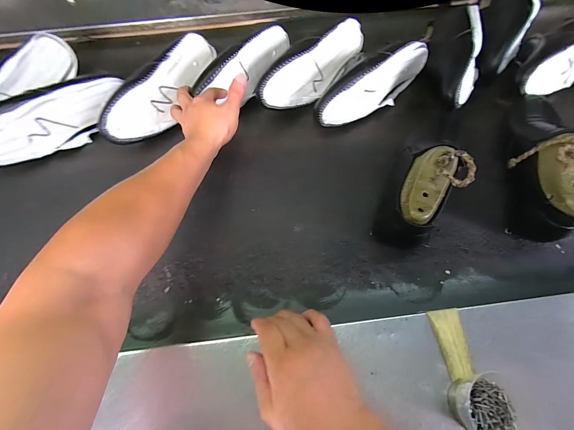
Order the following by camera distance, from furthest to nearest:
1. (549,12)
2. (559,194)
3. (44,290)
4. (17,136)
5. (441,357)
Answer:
(549,12)
(17,136)
(559,194)
(441,357)
(44,290)

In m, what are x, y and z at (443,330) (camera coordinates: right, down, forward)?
(0.181, 0.134, 0.303)

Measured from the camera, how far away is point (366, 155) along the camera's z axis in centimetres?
44.5

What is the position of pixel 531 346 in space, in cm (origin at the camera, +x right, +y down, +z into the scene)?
(28.0, 15.1, 29.9)

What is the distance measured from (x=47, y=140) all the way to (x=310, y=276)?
0.499 meters

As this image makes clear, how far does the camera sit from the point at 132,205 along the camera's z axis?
0.263m

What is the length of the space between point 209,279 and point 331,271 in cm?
17.8

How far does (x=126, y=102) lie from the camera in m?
0.435

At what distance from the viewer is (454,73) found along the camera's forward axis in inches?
17.49

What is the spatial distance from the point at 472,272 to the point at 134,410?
455mm

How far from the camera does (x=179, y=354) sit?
301 millimetres

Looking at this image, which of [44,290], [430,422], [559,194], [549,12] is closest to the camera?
[44,290]

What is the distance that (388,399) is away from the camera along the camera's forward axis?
276mm

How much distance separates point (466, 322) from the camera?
1.009ft

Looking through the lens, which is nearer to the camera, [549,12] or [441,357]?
[441,357]

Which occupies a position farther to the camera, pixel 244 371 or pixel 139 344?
pixel 139 344

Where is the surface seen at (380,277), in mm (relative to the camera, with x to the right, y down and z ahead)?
(133, 89, 372)

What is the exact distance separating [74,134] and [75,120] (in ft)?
0.083

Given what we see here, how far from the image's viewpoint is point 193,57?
0.513 metres

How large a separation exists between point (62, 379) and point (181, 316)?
193 millimetres

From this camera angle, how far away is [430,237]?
396 millimetres

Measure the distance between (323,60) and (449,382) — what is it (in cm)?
52.4

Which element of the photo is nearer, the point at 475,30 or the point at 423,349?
the point at 423,349
